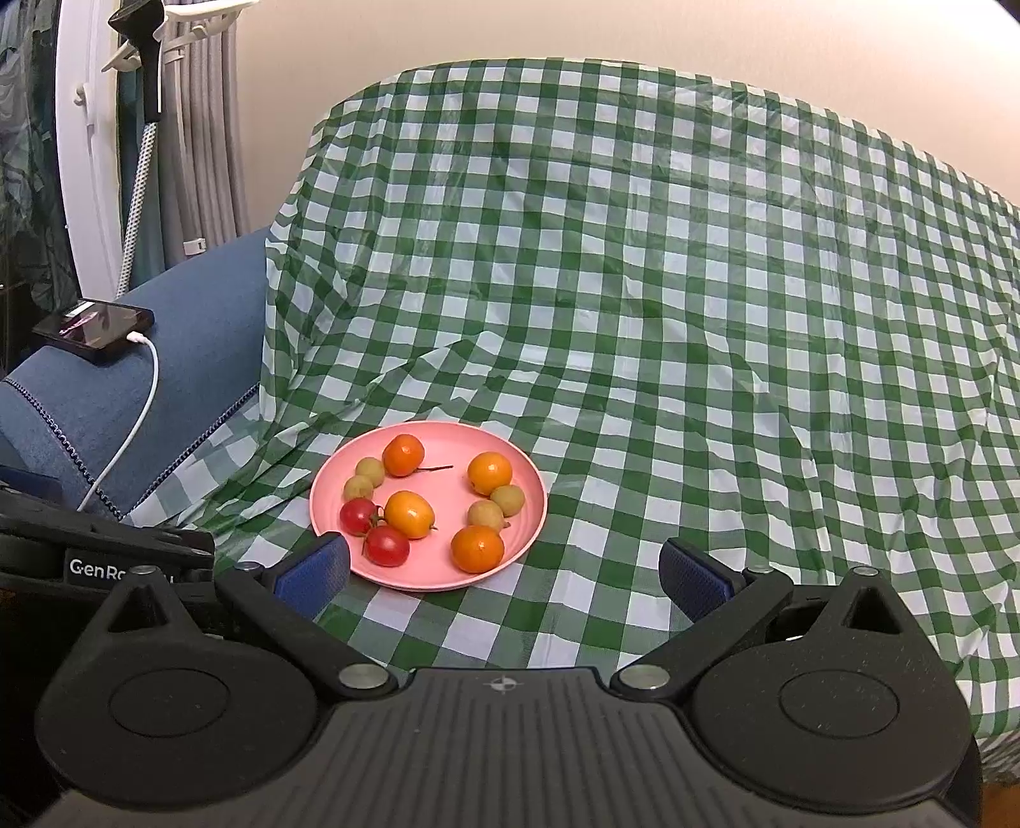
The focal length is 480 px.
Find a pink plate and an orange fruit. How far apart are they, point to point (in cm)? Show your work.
Pink plate: pixel (430, 571), depth ≈ 35.3 cm
Orange fruit: pixel (476, 547), depth ≈ 34.3 cm
Offset across the image ≈ 4.3 cm
Depth offset = 35.3 - 34.3 = 1.0 cm
Total distance = √(offset across the image² + depth offset²) = √(4.3² + 1.0²) = 4.4 cm
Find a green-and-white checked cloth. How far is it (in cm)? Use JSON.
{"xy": [738, 317], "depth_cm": 59.2}
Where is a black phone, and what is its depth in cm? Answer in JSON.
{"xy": [104, 320], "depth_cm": 31.9}
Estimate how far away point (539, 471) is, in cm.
46.2
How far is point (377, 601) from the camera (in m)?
0.33
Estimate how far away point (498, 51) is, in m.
0.69
